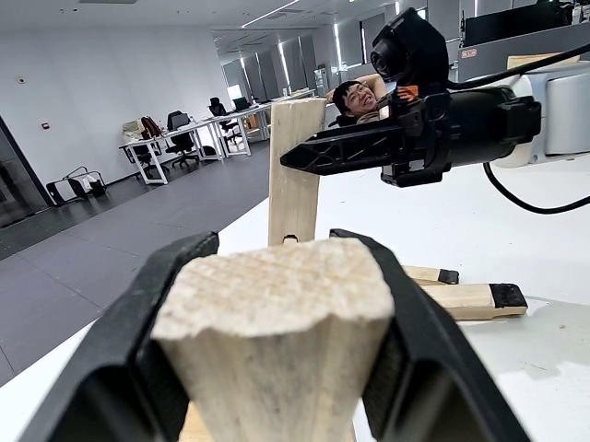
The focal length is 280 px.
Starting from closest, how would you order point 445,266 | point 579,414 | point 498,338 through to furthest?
point 579,414 → point 498,338 → point 445,266

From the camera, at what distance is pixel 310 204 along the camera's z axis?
0.730 feet

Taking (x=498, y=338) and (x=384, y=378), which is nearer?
(x=384, y=378)

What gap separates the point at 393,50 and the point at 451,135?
83 millimetres

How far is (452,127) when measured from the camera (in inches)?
7.21

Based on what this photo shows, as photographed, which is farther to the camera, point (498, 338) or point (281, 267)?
point (498, 338)

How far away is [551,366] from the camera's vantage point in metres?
0.223

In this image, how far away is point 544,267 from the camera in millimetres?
317

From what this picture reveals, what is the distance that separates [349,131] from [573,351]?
0.260 metres

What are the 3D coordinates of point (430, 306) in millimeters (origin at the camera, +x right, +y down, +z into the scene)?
(31, 16, 62)

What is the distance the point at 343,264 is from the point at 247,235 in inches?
20.31

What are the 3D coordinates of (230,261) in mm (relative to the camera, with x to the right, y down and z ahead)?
(-15, 7, 69)

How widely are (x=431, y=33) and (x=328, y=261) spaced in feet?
0.732

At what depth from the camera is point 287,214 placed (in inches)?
8.69

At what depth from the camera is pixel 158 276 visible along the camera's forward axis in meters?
0.065

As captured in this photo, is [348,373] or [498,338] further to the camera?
[498,338]

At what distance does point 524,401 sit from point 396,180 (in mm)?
190

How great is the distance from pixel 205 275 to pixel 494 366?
0.274 metres

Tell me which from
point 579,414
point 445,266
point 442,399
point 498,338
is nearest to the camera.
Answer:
point 442,399

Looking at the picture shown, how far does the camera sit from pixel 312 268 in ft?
0.215

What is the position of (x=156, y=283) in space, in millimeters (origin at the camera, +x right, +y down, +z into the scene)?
(-31, 12, 64)

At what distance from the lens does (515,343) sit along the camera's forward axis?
0.247 metres

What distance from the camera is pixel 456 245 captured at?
388mm
